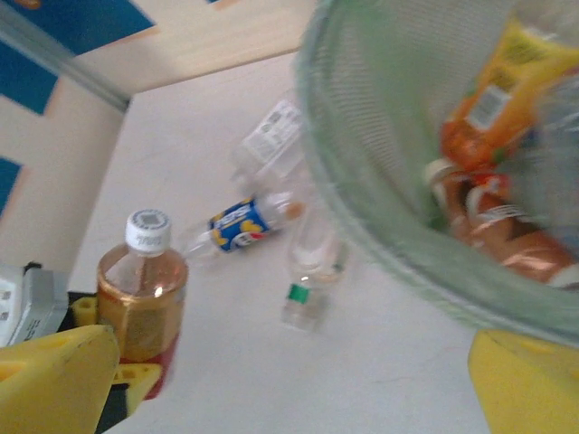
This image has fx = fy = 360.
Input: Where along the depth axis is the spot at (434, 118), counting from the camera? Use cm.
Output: 31.1
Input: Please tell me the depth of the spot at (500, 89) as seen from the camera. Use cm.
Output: 25.4
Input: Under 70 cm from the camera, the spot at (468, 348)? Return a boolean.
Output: True
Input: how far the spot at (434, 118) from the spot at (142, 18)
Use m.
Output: 0.537
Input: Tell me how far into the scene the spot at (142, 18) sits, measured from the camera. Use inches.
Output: 23.6
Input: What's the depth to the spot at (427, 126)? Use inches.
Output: 12.3
